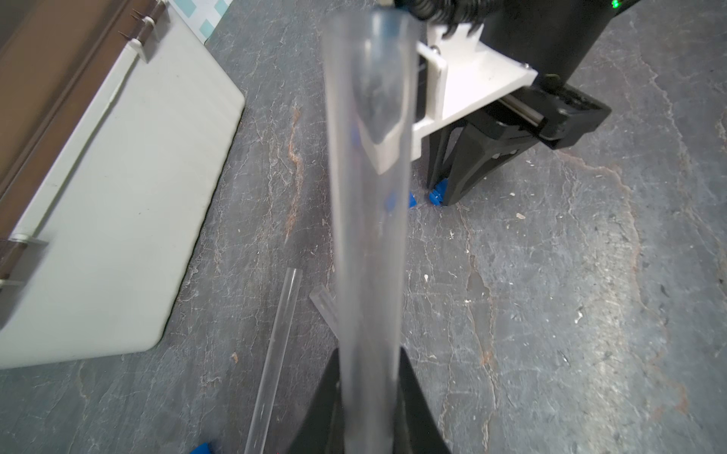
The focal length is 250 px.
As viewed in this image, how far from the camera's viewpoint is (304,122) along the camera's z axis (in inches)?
12.58

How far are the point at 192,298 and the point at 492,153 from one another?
31.1cm

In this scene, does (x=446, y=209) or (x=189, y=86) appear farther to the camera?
(x=189, y=86)

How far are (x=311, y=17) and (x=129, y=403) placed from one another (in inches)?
20.22

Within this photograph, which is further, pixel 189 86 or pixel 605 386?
pixel 189 86

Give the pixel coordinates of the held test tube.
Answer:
[367,197]

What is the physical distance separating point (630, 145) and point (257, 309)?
13.57 inches

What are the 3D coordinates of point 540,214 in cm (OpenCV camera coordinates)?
(13.8, -0.4, 20.3)

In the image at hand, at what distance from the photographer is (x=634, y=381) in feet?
0.505

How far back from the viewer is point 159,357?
0.844 feet

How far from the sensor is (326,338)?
0.215 m

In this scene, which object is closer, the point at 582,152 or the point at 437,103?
the point at 437,103

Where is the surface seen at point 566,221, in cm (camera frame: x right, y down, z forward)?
(15.3, 0.1, 19.5)

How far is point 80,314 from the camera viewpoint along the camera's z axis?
0.194 metres

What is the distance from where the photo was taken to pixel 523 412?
0.536 feet

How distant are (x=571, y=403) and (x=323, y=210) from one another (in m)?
0.233

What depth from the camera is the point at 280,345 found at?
0.225 m

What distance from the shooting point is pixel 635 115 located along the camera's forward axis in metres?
0.209
